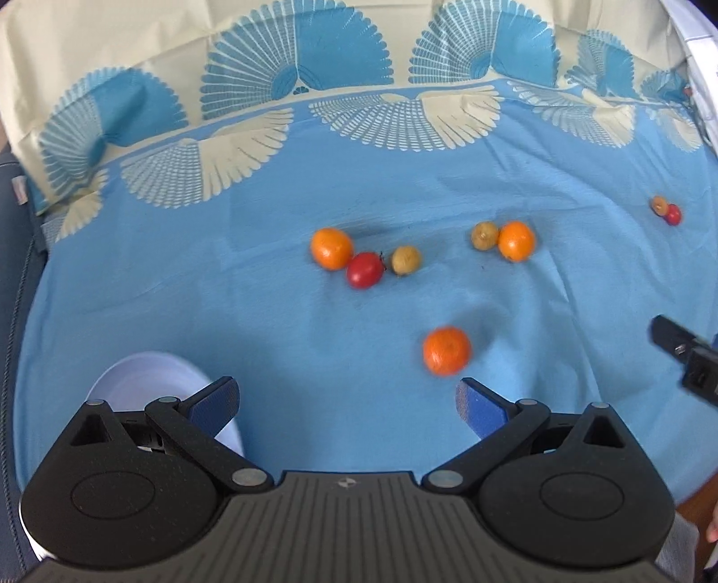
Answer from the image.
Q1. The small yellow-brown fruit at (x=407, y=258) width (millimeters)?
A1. 27

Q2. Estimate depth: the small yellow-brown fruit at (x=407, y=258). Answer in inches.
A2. 11.1

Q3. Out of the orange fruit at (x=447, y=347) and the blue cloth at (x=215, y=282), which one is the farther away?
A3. blue cloth

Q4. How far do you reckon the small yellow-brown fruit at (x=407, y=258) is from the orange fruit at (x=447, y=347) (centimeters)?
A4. 8.6

